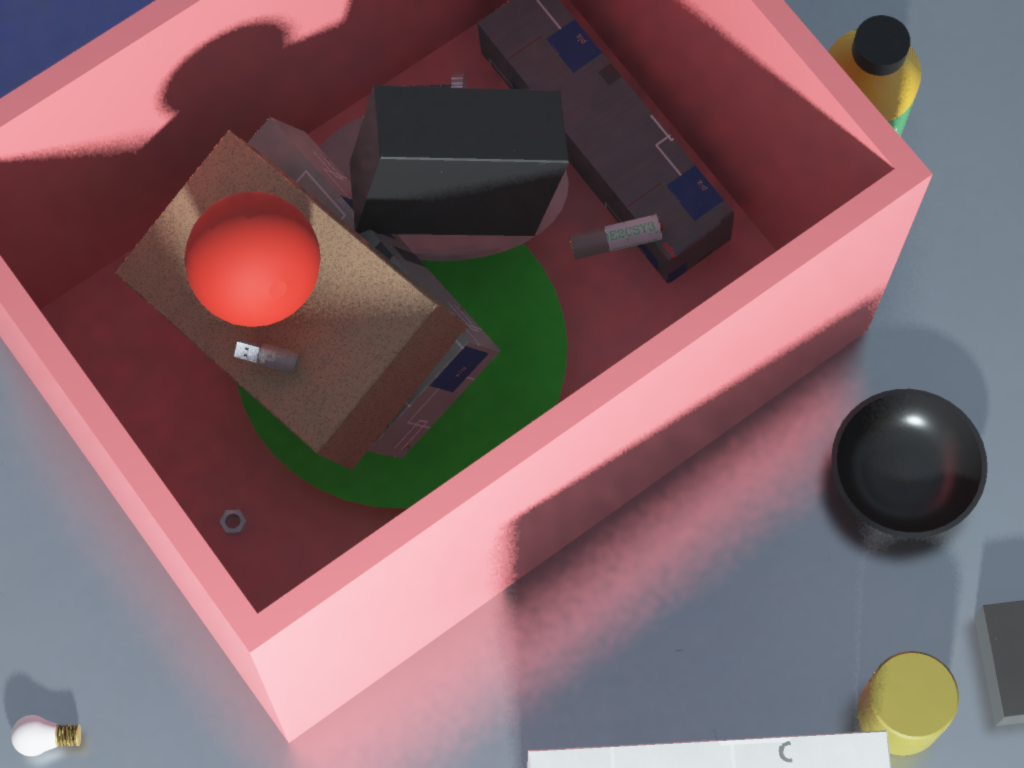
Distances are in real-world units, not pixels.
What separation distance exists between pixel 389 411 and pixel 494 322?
0.159 metres

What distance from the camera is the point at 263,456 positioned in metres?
1.372

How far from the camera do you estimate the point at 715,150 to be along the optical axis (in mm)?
1401

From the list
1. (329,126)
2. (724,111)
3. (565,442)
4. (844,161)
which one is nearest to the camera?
(565,442)

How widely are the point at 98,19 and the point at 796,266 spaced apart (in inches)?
33.33

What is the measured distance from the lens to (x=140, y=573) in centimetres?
135.3

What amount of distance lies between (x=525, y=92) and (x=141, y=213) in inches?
10.06

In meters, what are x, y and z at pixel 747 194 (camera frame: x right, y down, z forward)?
(0.134, -0.108, 1.398)

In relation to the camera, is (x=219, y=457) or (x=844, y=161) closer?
(x=844, y=161)

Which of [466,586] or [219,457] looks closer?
[466,586]

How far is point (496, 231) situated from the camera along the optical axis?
51.25 inches

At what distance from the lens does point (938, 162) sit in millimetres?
1435

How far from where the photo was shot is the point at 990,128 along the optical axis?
1442 mm

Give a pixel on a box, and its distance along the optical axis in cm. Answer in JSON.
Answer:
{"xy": [334, 335], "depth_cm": 122.8}

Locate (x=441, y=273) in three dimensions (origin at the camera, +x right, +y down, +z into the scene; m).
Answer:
(-0.040, -0.063, 1.402)

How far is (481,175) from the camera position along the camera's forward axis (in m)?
1.244

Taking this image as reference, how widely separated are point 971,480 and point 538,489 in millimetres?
281

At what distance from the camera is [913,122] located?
1.443 meters
